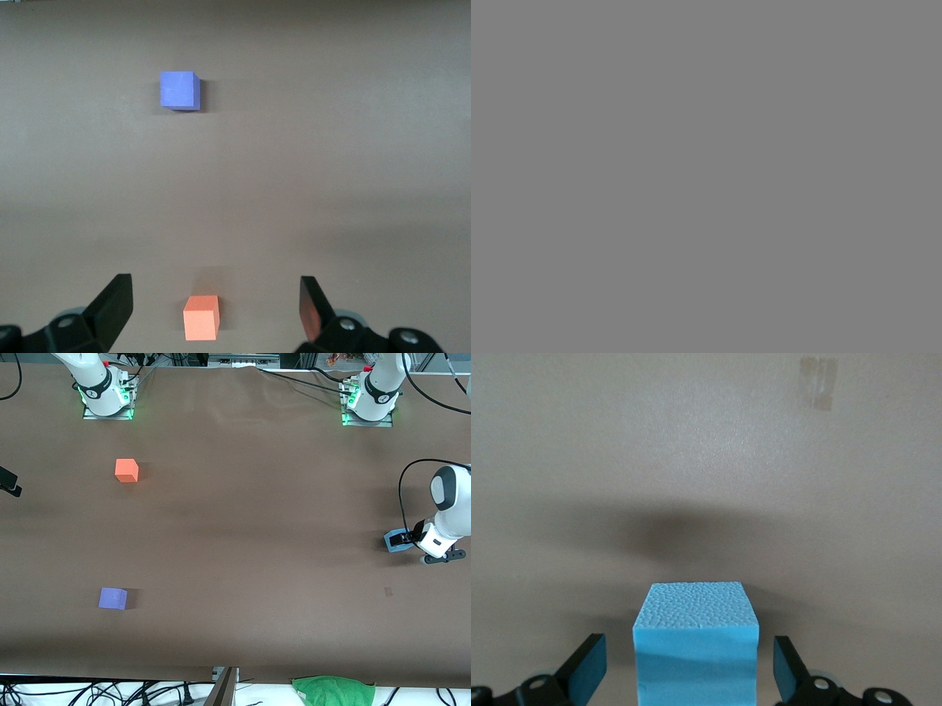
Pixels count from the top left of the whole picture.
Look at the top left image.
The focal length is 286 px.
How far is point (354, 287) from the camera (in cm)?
58.5
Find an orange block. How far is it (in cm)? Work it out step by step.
Location: (201, 318)
Edges: (183, 318), (219, 318)
Size in pixels = 219 - 183 = 36 px
Physical size ≈ 7.3 cm
Depth = focal length × physical size / size in pixels = 286 × 7.3 / 36 = 58.0 cm
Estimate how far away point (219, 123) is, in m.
0.56
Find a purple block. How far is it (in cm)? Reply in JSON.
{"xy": [179, 91], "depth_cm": 49.8}
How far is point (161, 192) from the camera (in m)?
0.58
